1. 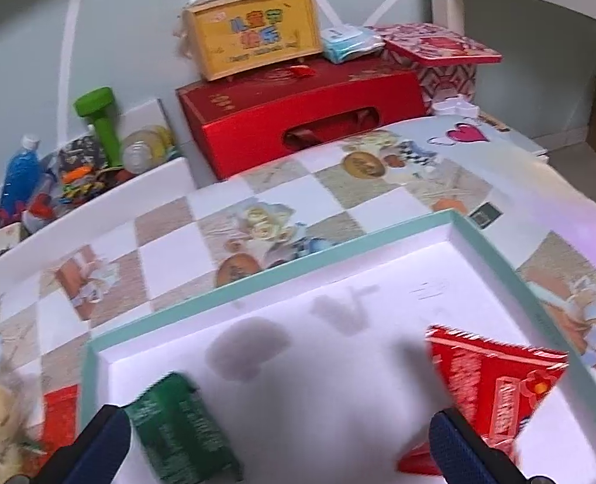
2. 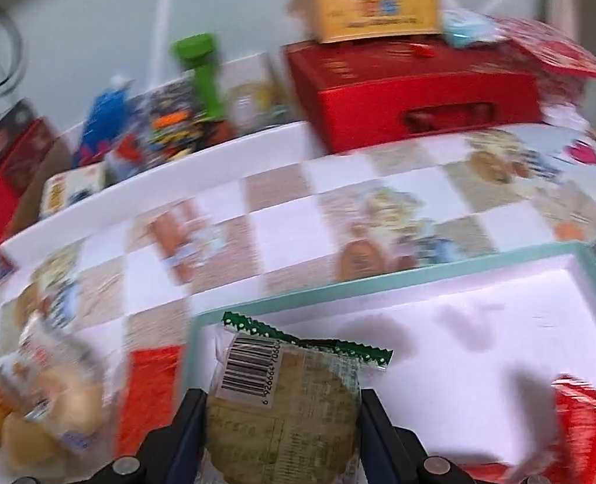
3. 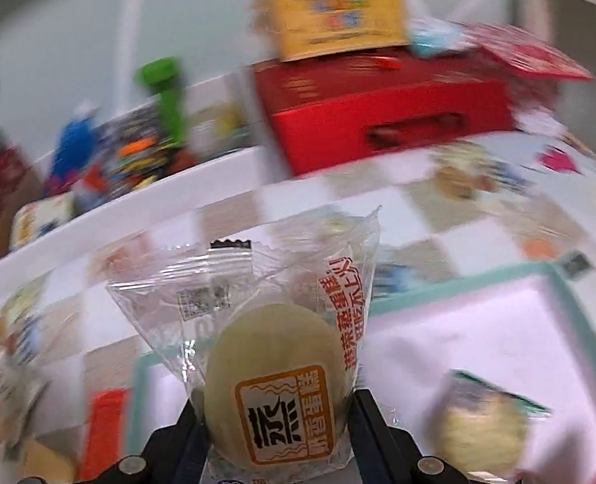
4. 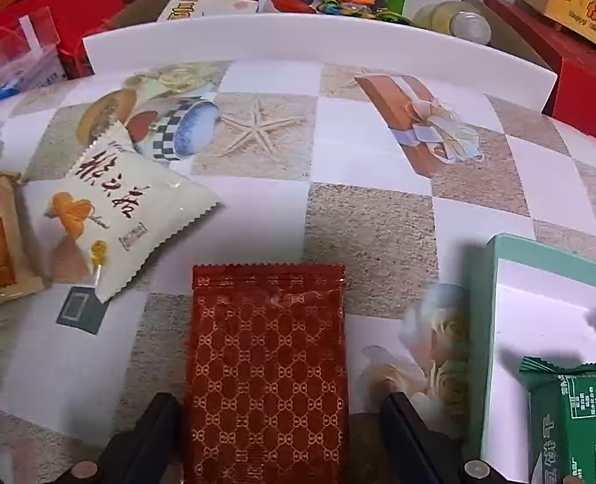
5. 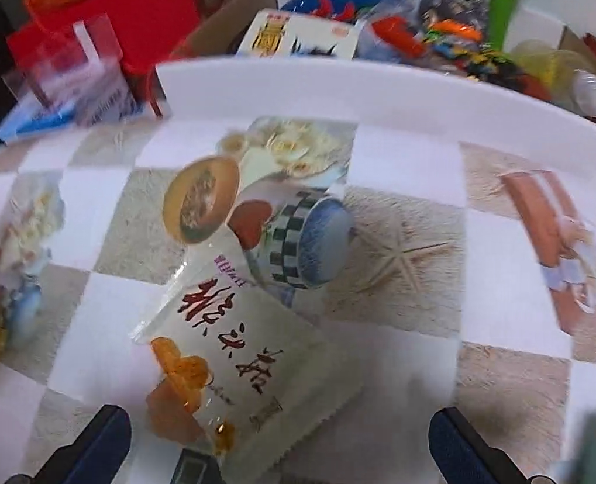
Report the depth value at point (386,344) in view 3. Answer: 8.7 inches or so.
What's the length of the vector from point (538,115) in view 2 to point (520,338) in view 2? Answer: roughly 16.1 inches
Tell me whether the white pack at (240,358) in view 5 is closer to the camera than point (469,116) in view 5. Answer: yes
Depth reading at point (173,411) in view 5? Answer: Roughly 5.1 inches from the viewpoint.
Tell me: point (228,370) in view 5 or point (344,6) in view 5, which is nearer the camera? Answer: That would be point (228,370) in view 5.
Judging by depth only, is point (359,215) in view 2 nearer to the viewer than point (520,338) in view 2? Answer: no
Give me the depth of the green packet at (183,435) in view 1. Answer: 6.6 inches or so.
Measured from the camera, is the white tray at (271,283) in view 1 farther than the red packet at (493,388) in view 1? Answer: yes
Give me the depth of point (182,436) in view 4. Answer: The camera is 3.8 inches from point (182,436) in view 4.
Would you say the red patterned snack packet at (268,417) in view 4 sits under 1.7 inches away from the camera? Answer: no
